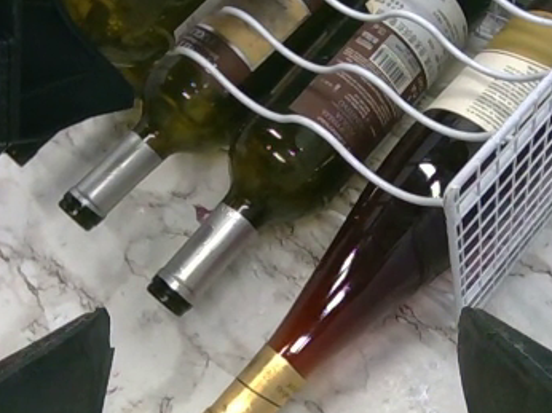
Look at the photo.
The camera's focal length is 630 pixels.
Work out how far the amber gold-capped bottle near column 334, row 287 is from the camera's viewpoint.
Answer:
about 13.0 inches
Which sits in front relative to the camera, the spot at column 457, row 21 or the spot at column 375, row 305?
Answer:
the spot at column 375, row 305
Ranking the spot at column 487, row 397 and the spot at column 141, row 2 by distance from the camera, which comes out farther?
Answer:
the spot at column 141, row 2
